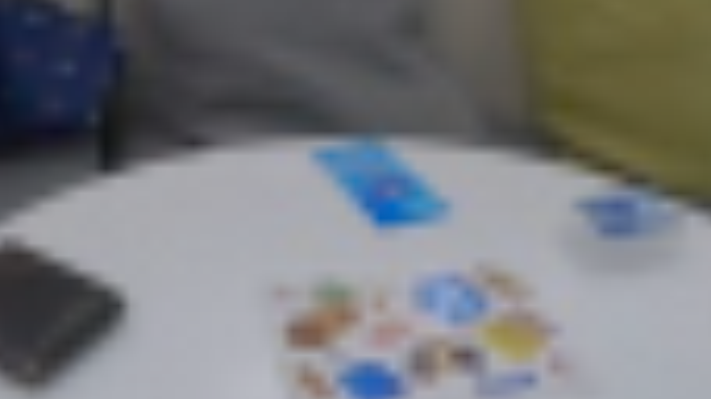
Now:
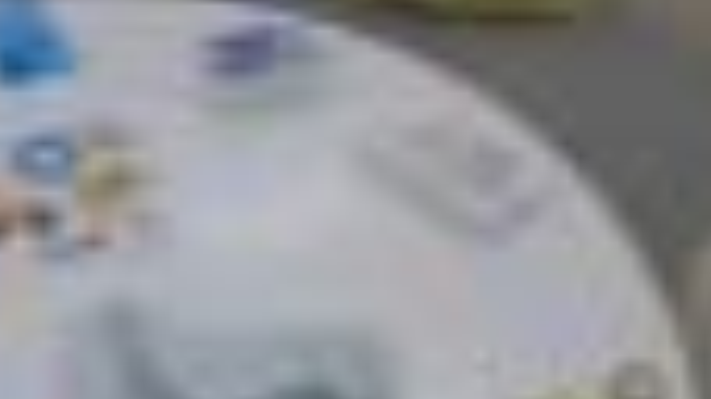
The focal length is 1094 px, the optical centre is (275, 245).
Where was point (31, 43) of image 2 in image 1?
[395, 189]
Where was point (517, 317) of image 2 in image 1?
out of view
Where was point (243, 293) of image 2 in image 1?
out of view
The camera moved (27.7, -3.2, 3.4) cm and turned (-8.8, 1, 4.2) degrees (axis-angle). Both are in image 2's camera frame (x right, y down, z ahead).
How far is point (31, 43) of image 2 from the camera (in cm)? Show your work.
Match in image 1: (395, 189)
Lens distortion: too large to triangulate
Depth by eye ≈ 88.1 cm
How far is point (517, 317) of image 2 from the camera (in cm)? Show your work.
Match in image 1: out of view, so can't triangulate
Depth by eye ≈ 67.1 cm
